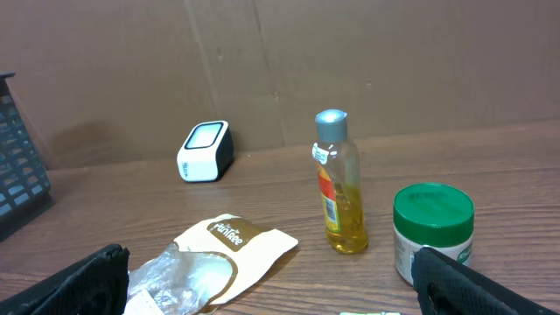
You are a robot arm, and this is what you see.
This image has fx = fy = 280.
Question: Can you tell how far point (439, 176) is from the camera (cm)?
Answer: 43.0 cm.

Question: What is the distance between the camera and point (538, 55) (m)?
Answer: 0.477 m.

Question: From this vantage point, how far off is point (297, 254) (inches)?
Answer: 13.8 in.

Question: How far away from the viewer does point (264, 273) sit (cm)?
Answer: 32.0 cm.

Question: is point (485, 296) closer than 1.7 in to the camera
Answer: No.

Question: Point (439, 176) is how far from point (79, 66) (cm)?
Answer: 83.4 cm.

